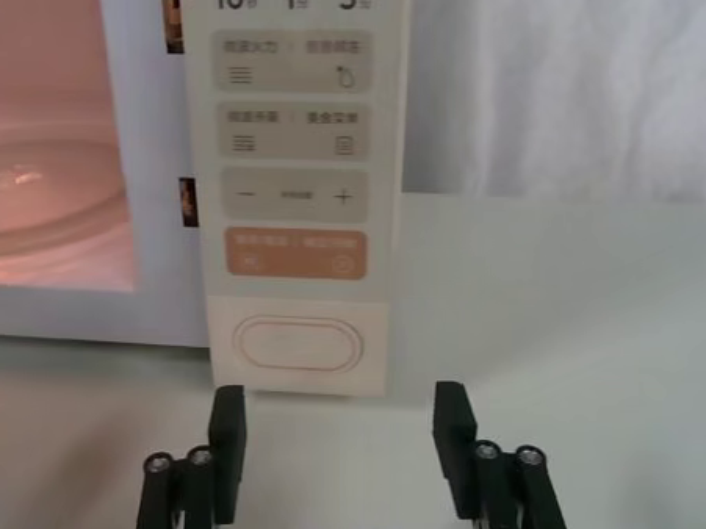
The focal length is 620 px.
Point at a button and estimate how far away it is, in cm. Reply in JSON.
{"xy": [323, 196], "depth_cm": 24.4}
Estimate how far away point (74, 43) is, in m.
0.510
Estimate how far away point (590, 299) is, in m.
0.382
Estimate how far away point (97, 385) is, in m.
0.309
